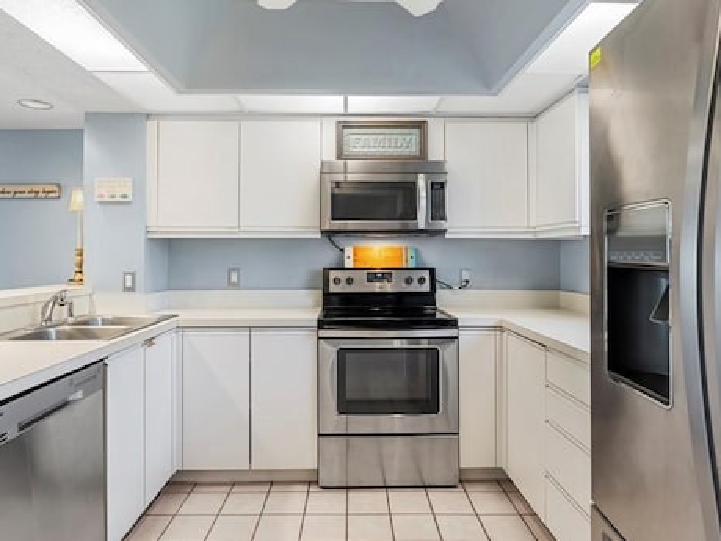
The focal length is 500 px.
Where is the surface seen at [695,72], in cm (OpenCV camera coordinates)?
(54, -32, 81)

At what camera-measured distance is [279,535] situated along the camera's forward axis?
7.41 ft

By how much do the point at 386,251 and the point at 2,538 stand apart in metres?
2.33

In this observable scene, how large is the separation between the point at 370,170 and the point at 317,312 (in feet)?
2.94

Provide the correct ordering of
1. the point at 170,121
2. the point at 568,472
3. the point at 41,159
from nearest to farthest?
the point at 568,472 → the point at 170,121 → the point at 41,159

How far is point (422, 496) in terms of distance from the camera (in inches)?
104

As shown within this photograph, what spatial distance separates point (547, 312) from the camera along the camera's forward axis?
3038mm

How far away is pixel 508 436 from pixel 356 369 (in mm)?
857

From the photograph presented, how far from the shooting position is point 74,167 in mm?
3836

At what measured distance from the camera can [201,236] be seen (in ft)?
9.68

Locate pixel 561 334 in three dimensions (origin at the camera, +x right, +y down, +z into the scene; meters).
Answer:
(0.86, 0.27, 2.16)

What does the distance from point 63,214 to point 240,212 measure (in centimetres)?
189

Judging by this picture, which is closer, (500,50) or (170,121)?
(500,50)

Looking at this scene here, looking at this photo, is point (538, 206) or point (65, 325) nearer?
point (65, 325)

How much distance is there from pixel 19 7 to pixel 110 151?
1.29 m

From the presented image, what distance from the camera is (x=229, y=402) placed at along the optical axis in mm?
2718

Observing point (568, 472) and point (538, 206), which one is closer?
point (568, 472)

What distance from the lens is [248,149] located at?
2936mm

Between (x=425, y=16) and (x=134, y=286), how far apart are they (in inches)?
88.0

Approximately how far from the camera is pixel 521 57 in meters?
2.16

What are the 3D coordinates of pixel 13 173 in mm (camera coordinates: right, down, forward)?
(-2740, -769, 3826)

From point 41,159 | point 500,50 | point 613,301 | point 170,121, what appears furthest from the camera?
point 41,159

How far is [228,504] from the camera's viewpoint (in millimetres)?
2555
